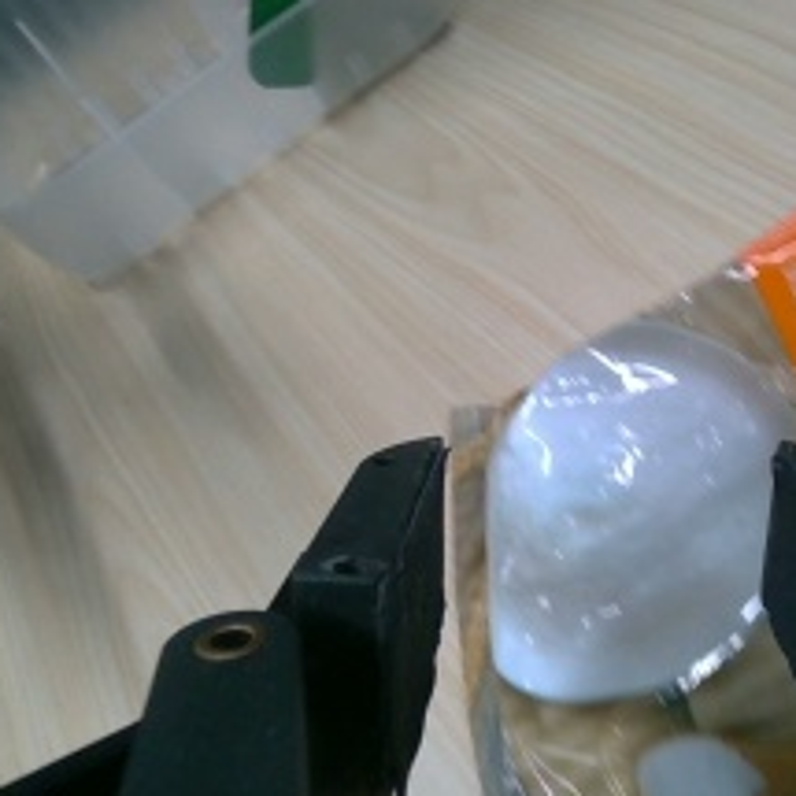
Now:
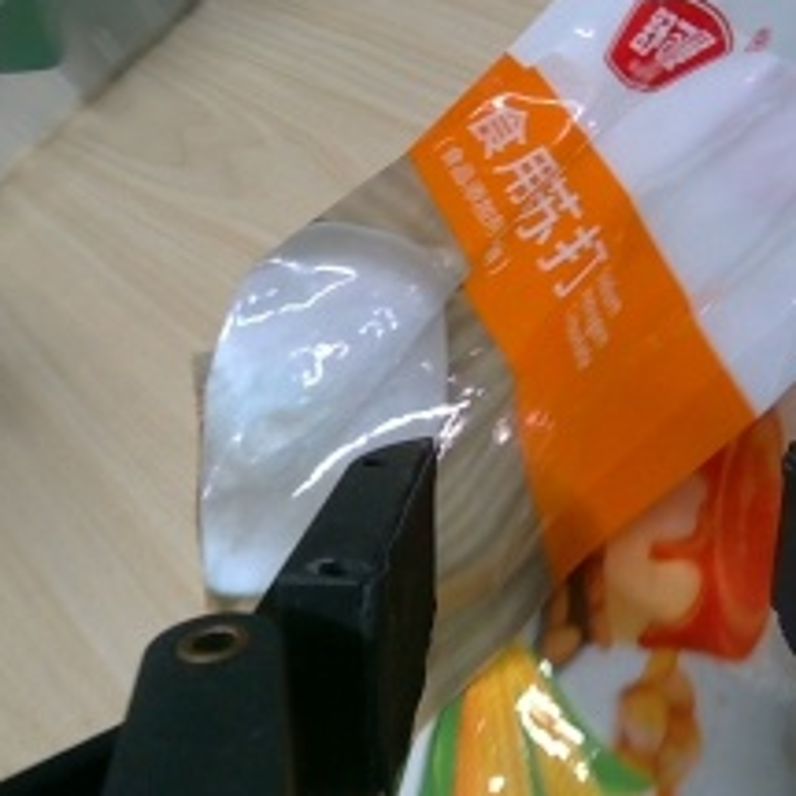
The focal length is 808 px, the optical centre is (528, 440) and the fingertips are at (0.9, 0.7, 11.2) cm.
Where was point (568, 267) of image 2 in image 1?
out of view
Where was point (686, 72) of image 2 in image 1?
out of view
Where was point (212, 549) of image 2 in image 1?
[508, 640]
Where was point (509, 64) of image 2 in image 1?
out of view
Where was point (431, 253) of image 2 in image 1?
[764, 372]
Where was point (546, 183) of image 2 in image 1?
out of view
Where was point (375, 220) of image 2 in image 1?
[704, 326]
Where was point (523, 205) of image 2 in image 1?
out of view
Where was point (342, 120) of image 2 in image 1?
[601, 181]
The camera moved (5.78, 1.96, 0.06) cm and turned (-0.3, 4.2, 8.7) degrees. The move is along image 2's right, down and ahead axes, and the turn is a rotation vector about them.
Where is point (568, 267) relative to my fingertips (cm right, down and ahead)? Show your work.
Same point in image 1: out of view, so can't triangulate
Depth by eye ≈ 15.2 cm
Right of the camera = (x − centre x) × depth ÷ focal length = (568 − 528) × 15.2 ÷ 808 = 0.8 cm
Down from the camera = (y − centre y) × depth ÷ focal length = (267 − 440) × 15.2 ÷ 808 = -3.3 cm
From the fingertips = (right, down, depth) − fingertips = (0.8, -3.3, 15.2) − (0.9, 0.7, 11.2) = (-0.1, -4.0, 4.0) cm
Is that point where the fingertips would close? no
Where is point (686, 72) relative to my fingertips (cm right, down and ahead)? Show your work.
Same point in image 1: out of view, so can't triangulate
Depth by eye ≈ 15.2 cm
Right of the camera = (x − centre x) × depth ÷ focal length = (686 − 528) × 15.2 ÷ 808 = 3.0 cm
Down from the camera = (y − centre y) × depth ÷ focal length = (72 − 440) × 15.2 ÷ 808 = -6.9 cm
From the fingertips = (right, down, depth) − fingertips = (3.0, -6.9, 15.2) − (0.9, 0.7, 11.2) = (2.1, -7.6, 4.0) cm
Is that point where the fingertips would close? no
